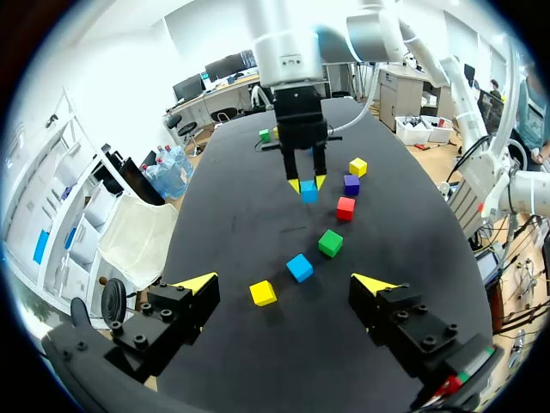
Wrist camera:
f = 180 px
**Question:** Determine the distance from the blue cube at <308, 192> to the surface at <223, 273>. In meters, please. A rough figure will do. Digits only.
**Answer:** 0.22

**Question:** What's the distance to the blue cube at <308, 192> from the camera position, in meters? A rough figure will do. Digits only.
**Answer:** 0.33

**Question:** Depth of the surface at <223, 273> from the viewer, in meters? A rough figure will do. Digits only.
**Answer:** 0.32

